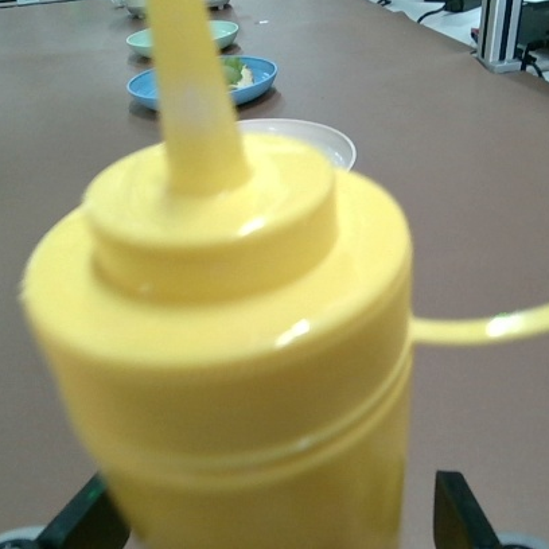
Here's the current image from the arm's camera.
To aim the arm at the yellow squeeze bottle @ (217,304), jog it 0.005 m left and 0.068 m up.
